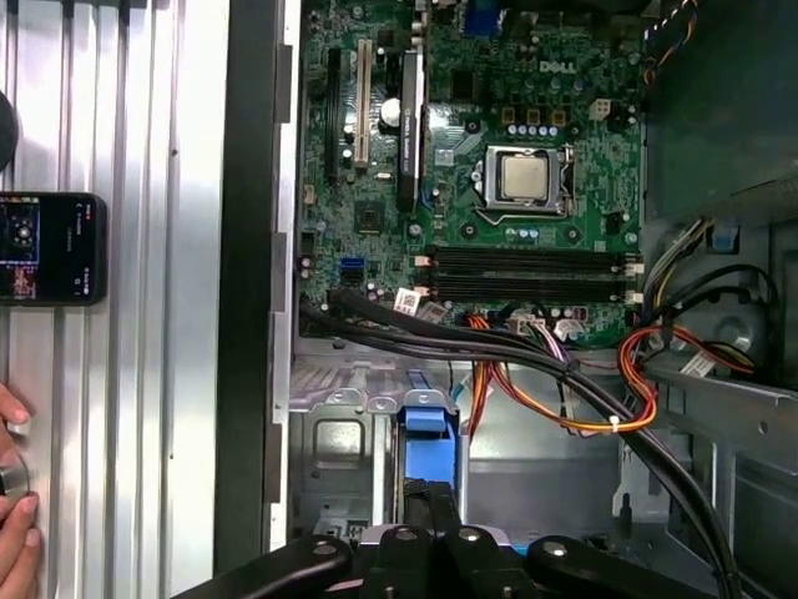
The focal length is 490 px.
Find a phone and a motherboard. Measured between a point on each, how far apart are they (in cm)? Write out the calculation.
Phone: at (54, 261), depth ~ 34.5 cm
Motherboard: at (471, 131), depth ~ 35.4 cm
Gap across the image ~ 31.1 cm
Depth gap = 35.4 - 34.5 = 0.9 cm
Straight-line distance = sqrt(gap across the image**2 + depth gap**2) = sqrt(31.1**2 + 0.9**2) = 31.1 cm
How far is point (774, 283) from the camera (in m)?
0.364
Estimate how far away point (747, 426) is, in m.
0.249
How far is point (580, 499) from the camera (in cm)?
37.3
